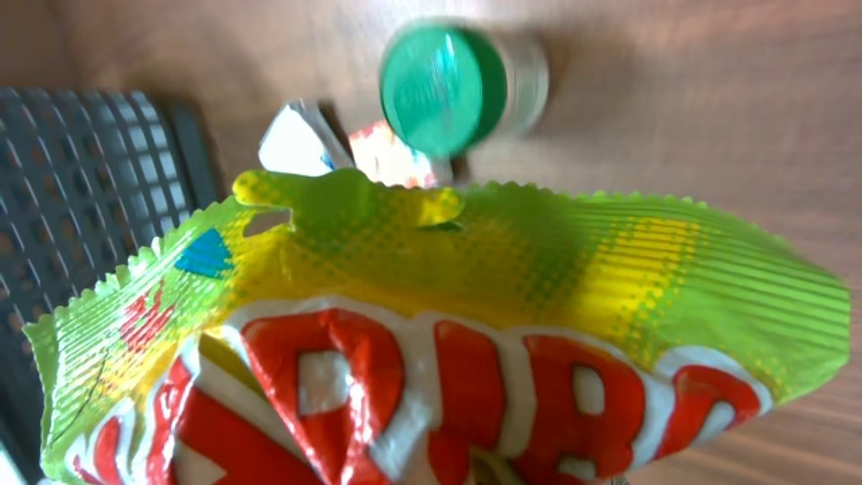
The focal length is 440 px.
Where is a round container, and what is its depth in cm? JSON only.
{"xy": [462, 73], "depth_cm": 20.7}
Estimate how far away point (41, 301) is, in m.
0.41
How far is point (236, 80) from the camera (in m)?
0.46
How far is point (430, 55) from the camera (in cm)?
21.3
